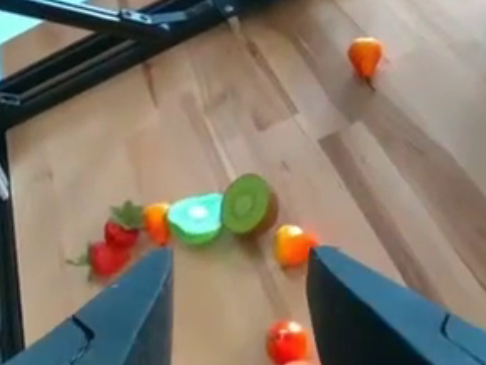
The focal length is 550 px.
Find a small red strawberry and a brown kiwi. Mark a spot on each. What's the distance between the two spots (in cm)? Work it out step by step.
Small red strawberry: at (125, 222), depth ≈ 48.7 cm
Brown kiwi: at (251, 206), depth ≈ 44.5 cm
Offset across the image ≈ 11.0 cm
Depth offset = 48.7 - 44.5 = 4.2 cm
Total distance = √(offset across the image² + depth offset²) = √(11.0² + 4.2²) = 11.8 cm
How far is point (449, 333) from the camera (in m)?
0.07
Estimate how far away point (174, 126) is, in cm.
56.9
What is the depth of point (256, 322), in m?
0.42
